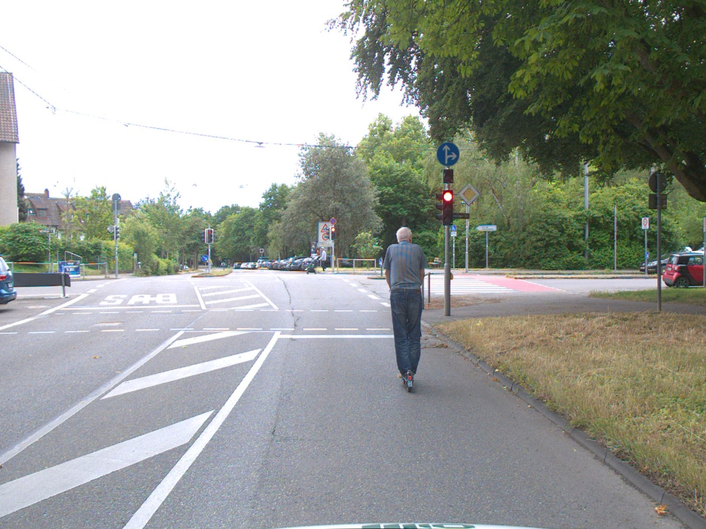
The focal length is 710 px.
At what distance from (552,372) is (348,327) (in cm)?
815

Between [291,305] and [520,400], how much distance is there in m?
14.6

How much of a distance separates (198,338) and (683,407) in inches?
378

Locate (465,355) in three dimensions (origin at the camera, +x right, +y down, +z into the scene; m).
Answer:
(1.83, 1.41, 11.55)

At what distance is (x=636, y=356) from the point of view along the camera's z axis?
8.17 metres

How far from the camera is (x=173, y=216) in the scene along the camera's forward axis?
224 ft

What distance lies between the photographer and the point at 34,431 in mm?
6600

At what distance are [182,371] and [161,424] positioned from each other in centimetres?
320

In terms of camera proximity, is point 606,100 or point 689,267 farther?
point 689,267

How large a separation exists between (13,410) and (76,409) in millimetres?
624

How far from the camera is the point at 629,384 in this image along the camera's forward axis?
22.5ft

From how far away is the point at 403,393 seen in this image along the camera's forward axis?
8400 millimetres

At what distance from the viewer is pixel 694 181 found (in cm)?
1853

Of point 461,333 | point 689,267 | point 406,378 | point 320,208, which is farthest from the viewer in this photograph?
point 320,208

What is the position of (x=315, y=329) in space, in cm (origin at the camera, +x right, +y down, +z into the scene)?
(-81, 134, 1538)

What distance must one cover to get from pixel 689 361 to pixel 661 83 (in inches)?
211

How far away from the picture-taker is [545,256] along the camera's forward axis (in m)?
48.5

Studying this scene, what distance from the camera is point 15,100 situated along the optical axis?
53759 mm

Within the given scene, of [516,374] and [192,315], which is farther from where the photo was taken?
[192,315]

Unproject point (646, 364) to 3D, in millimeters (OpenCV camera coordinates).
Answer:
(3217, 1049, 7710)

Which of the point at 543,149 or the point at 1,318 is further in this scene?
the point at 543,149

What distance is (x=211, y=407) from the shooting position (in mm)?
7495

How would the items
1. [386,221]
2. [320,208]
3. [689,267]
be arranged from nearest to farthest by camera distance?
1. [689,267]
2. [320,208]
3. [386,221]
